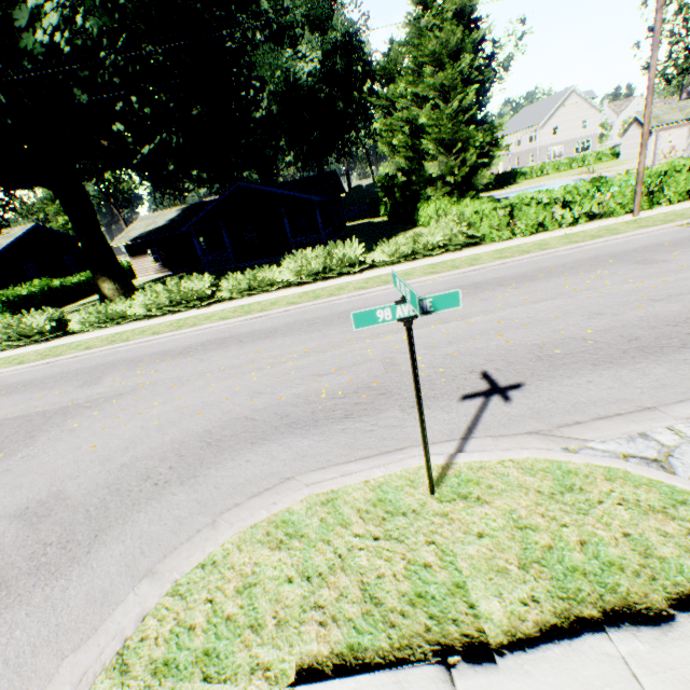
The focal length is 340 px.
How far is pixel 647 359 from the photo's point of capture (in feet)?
18.0

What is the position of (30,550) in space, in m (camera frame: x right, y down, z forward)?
(-4.06, 2.66, 4.46)

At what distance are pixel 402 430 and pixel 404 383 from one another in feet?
4.38

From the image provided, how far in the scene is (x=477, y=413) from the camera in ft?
16.8

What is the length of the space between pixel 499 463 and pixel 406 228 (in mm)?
26981

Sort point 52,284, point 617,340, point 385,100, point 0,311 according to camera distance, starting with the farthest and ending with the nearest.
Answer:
point 385,100
point 52,284
point 0,311
point 617,340

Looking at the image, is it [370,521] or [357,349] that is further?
[357,349]

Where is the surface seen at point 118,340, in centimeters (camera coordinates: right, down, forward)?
(-879, -19, 1336)

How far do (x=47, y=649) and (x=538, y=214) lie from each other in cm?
1829

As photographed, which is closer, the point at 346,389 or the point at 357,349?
the point at 346,389

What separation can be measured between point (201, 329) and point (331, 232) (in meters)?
19.7

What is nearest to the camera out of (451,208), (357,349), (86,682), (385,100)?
(86,682)

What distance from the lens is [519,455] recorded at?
414 centimetres

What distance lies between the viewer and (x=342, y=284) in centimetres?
1427

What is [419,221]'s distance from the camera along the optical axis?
87.1 ft

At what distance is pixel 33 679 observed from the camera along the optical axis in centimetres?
305

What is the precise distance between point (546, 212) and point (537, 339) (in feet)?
36.5

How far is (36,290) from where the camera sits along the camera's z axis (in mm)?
25953

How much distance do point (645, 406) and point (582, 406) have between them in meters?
0.70

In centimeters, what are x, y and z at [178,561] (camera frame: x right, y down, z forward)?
(-186, 242, 386)

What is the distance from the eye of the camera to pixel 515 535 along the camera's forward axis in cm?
327

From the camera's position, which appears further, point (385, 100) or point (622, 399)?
point (385, 100)

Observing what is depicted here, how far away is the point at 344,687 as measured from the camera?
2.51 meters
